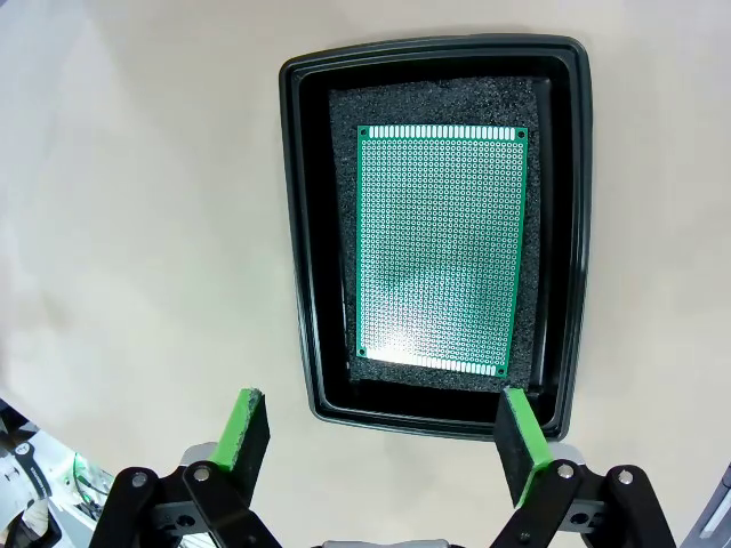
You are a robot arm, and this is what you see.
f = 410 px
**Question:** Locate the PCB and estimate the distance from the camera (cm). It may not be in the frame, in which case answer 'none'.
**Answer:** x=443, y=246, 19.3 centimetres

